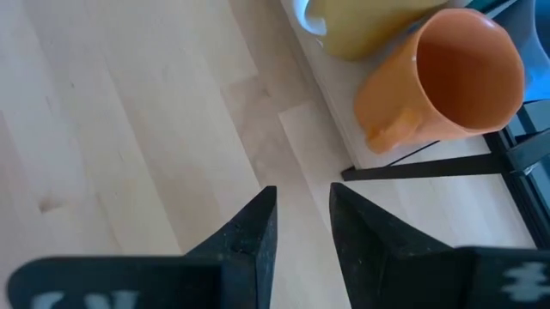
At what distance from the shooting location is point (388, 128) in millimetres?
192

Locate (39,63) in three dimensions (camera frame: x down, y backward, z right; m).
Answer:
(-0.086, -0.257, -0.221)

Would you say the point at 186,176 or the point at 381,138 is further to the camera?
the point at 186,176

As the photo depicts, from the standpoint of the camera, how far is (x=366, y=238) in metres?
0.072

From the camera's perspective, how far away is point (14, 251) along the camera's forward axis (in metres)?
0.232

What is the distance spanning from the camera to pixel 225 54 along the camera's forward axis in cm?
29.6

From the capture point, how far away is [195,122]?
0.279 m

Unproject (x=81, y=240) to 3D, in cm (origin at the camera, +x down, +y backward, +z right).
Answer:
(7.6, -24.3, -17.2)

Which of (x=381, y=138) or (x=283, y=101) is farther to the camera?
(x=283, y=101)

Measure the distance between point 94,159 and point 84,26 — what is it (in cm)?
13.3

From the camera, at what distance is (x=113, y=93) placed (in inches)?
10.49

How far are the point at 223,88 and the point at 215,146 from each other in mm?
62

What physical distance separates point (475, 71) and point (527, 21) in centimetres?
4.6

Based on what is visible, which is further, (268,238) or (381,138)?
(381,138)

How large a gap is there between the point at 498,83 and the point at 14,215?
0.399 metres

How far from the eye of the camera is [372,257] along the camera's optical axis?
0.069m

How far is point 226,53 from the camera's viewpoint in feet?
0.971
